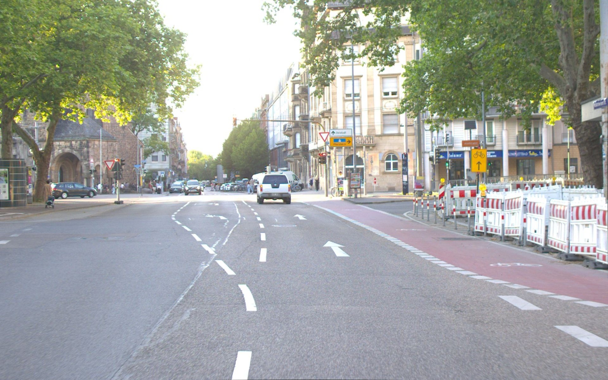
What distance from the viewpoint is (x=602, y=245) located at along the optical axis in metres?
19.0

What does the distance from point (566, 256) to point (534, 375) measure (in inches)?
537

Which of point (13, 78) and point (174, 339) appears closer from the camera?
point (174, 339)

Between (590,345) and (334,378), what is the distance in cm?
313

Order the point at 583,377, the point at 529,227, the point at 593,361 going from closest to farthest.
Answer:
the point at 583,377
the point at 593,361
the point at 529,227

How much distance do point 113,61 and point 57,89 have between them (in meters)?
9.12

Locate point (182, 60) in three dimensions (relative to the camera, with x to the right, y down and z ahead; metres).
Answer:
(-6.99, -7.33, 63.78)

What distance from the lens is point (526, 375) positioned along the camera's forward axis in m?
8.69

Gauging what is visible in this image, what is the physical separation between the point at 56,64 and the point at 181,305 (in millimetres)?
39085

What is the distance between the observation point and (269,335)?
1062cm

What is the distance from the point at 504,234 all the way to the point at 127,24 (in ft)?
98.1

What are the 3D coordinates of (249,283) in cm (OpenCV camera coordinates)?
(-77, 141, 1585)

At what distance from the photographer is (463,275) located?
57.4 feet

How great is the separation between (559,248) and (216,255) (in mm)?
7053

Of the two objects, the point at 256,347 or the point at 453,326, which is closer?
the point at 256,347

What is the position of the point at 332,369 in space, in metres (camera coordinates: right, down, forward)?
(0.25, 1.47, 8.77)

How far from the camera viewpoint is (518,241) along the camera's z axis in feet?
86.3

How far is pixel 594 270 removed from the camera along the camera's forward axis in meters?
18.5

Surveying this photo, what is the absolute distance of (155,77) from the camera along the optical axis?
6683 centimetres

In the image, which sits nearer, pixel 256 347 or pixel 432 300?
pixel 256 347

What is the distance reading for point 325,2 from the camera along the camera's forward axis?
138 ft

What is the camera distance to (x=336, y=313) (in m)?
12.6

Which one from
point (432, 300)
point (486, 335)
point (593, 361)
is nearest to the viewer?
point (593, 361)
